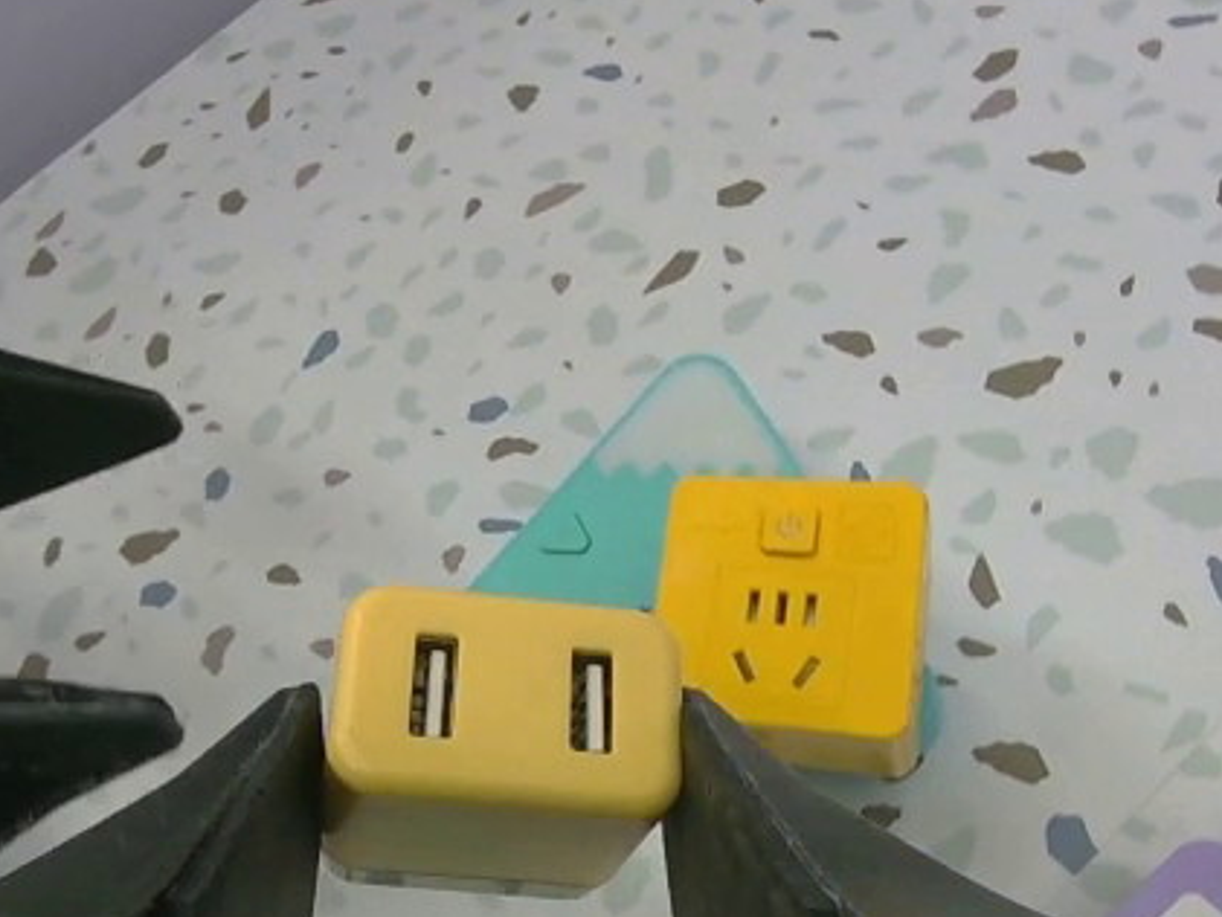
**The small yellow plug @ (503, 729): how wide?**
About 38 mm

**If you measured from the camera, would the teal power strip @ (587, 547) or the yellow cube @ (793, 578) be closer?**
The yellow cube

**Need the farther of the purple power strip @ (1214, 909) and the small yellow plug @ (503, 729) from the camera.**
The purple power strip

